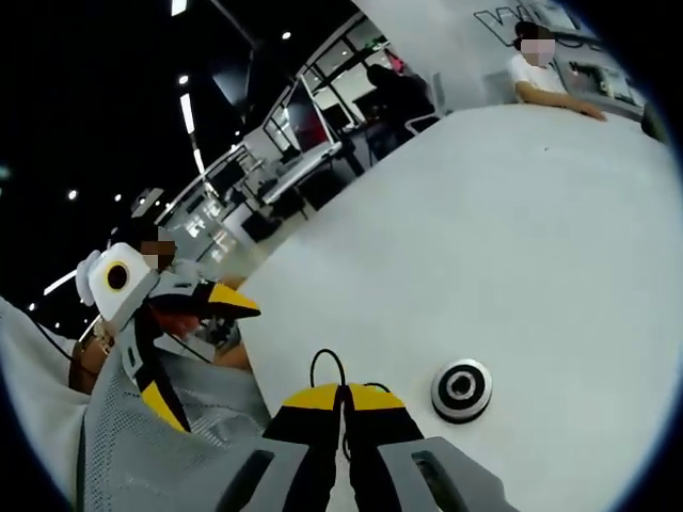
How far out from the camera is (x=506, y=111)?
504mm

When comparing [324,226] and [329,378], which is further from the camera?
[324,226]

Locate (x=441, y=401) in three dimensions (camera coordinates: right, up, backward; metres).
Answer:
(0.062, -0.083, -0.118)

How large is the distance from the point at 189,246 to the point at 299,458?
5.350m

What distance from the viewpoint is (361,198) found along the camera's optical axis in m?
0.481

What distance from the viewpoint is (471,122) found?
55.4 cm

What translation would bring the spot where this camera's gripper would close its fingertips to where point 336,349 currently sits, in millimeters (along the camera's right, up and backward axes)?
(-12, -18, -96)

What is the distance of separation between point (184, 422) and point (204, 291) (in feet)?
0.372

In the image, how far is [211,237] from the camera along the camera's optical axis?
14.334 ft

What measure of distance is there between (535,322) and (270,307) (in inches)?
13.90

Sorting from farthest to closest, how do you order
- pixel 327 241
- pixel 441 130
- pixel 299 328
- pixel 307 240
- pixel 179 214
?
pixel 179 214, pixel 441 130, pixel 307 240, pixel 327 241, pixel 299 328

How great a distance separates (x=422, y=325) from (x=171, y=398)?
21.8 centimetres

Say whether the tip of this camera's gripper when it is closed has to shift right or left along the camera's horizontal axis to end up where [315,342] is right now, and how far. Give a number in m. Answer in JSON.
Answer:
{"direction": "left", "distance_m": 0.037}

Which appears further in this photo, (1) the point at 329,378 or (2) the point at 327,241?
(2) the point at 327,241

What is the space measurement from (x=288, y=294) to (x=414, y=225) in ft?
0.720

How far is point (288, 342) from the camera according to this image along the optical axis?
268 millimetres

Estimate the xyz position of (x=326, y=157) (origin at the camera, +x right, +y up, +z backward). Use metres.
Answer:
(-0.048, 0.300, -0.538)

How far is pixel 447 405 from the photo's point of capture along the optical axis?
0.372 feet

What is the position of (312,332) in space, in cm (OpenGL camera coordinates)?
(-3.8, -7.2, -25.9)

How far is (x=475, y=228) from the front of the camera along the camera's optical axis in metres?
0.233

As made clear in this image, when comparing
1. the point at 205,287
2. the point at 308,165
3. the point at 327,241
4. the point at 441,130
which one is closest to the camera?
the point at 205,287

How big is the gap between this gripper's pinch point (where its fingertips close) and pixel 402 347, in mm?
76

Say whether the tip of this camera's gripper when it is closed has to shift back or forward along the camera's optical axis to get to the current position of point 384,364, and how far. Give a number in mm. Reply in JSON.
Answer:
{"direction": "forward", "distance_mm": 56}

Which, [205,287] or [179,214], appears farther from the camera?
[179,214]

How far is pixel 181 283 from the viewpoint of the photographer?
176 mm

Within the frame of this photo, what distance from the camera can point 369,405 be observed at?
8.2 centimetres

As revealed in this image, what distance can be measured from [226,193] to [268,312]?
3.663 m
